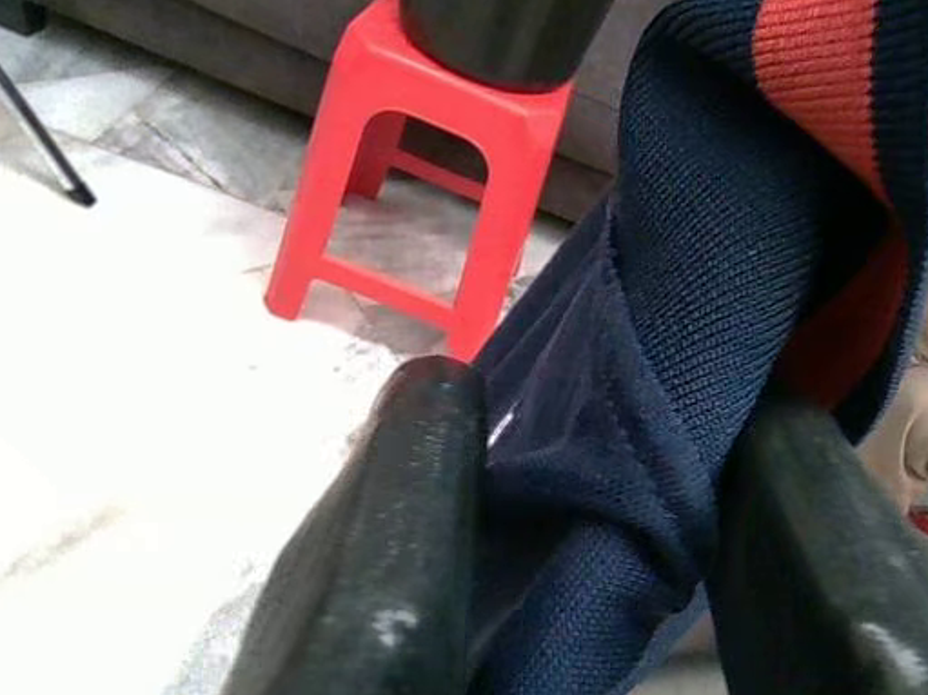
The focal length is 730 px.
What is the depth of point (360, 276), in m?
1.003
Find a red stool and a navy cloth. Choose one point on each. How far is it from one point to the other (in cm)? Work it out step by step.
Red stool: at (384, 80), depth ≈ 83.7 cm
Navy cloth: at (629, 365), depth ≈ 7.3 cm
Difference across the image ≈ 35.5 cm
Depth difference = 83.7 - 7.3 = 76.4 cm
Total distance = √(difference across the image² + depth difference²) = √(35.5² + 76.4²) = 84.2 cm
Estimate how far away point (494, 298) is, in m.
1.008
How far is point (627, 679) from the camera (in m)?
0.075
